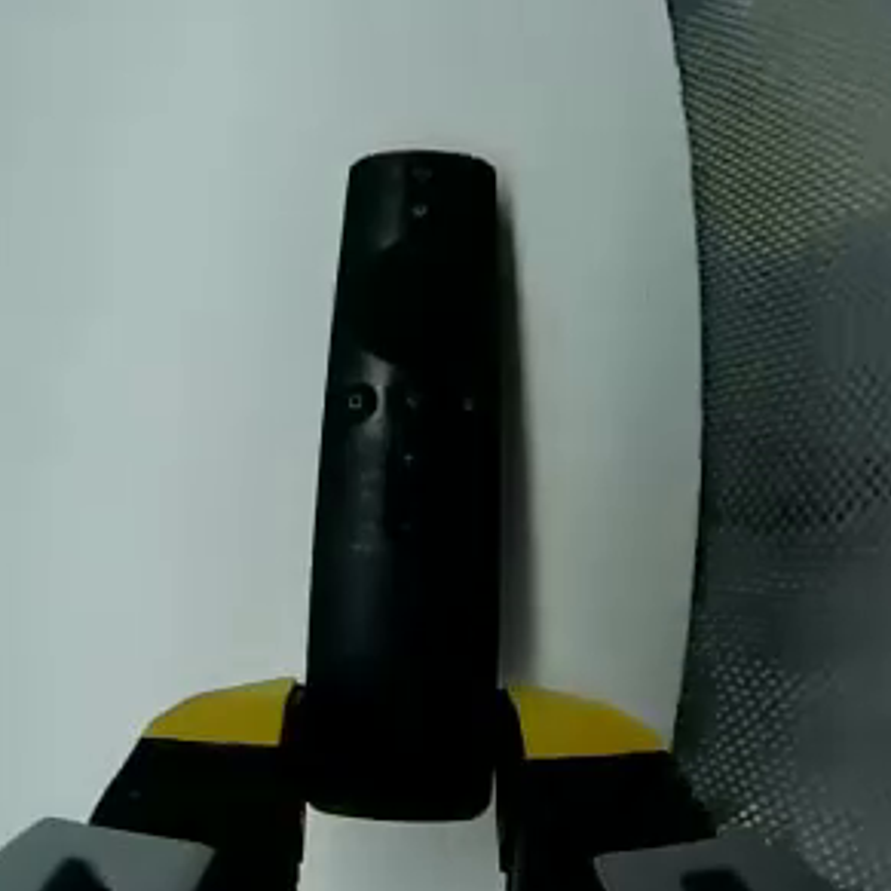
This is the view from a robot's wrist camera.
the long black remote seen at (396, 702) aperture needed	3.4 centimetres
